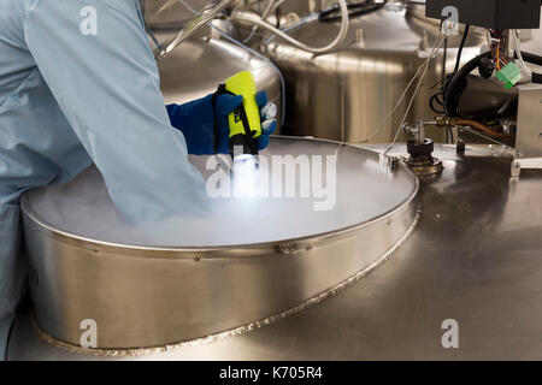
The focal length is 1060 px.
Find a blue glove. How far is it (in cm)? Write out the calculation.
Location: (205, 122)
Endpoints: (172, 125), (274, 117)
Apparent size = sqrt((274 - 172)^2 + (125 - 117)^2) = 102 px
Actual size ≈ 17.6 cm
Distance from the camera = focal length * actual size / apparent size = 1060 * 17.6 / 102 = 182.9 cm
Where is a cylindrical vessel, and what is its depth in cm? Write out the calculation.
Location: (210, 253)
Endpoints: (33, 285), (416, 213)
Apparent size = sqrt((416 - 33)^2 + (285 - 213)^2) = 390 px
Actual size ≈ 55.8 cm
Distance from the camera = focal length * actual size / apparent size = 1060 * 55.8 / 390 = 151.7 cm
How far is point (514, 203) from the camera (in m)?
1.762
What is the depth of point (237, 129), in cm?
175.6
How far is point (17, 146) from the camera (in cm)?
165.8
